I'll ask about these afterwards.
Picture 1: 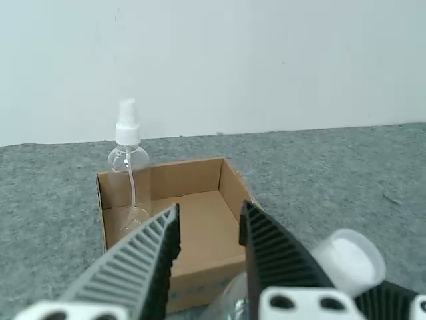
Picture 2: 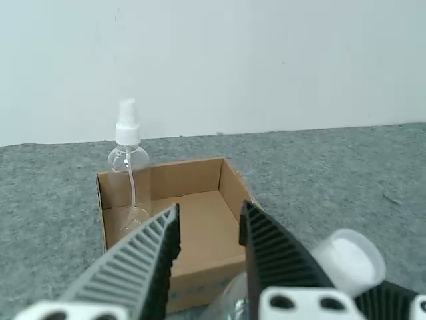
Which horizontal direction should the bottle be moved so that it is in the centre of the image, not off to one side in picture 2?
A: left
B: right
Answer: B
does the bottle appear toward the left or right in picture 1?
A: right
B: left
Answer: B
